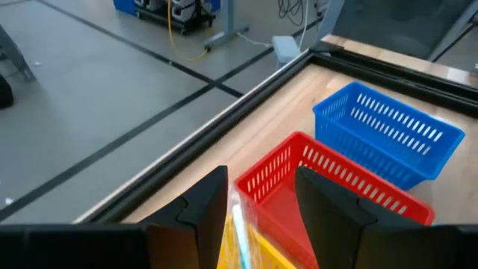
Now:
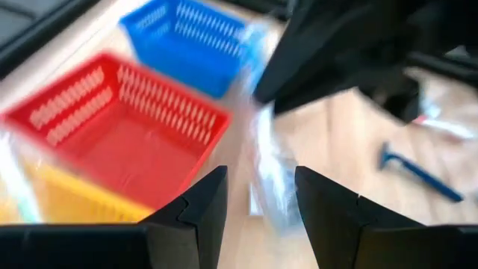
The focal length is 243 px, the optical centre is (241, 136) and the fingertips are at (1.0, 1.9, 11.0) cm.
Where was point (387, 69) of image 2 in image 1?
out of view
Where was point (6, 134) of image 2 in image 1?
[234, 195]
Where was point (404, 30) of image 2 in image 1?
out of view
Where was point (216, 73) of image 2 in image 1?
[400, 164]
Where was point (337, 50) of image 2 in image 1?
out of view
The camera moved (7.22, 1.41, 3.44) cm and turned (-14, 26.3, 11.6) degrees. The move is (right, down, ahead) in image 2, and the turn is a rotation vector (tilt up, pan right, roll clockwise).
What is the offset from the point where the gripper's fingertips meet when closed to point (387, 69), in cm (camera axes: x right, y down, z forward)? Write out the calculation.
Same point in image 1: out of view, so can't triangulate
Depth by eye: about 13.6 cm
Right of the camera = (x - centre x) * depth / focal length = (387 - 241) * 13.6 / 243 = 8.2 cm
Down from the camera = (y - centre y) * depth / focal length = (69 - 136) * 13.6 / 243 = -3.7 cm
From the fingertips = (right, down, depth) - fingertips = (8.2, -3.7, 13.6) - (1.0, 1.9, 11.0) = (7.2, -5.6, 2.6) cm
Between the fingers? no
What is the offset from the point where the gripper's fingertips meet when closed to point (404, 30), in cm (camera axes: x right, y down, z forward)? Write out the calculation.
Same point in image 1: out of view, so can't triangulate
Depth by eye: about 12.5 cm
Right of the camera: about 8.5 cm
Down from the camera: about -5.6 cm
From the fingertips = (right, down, depth) - fingertips = (8.5, -5.6, 12.5) - (1.0, 1.9, 11.0) = (7.5, -7.5, 1.5) cm
Between the fingers? no
